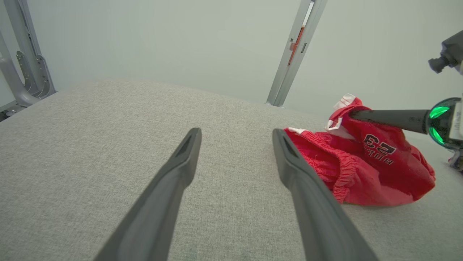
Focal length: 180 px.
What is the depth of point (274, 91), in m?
0.738
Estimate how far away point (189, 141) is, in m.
0.094
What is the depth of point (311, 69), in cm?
67.9
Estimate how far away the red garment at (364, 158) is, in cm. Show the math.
Actual span ~ 14.6 cm
Endpoints: (331, 116), (400, 204)
Span in the image = sqrt((400 - 331)**2 + (204 - 116)**2) = 112 px
Depth = focal length * actual span / span in the image = 180 * 14.6 / 112 = 23.5 cm
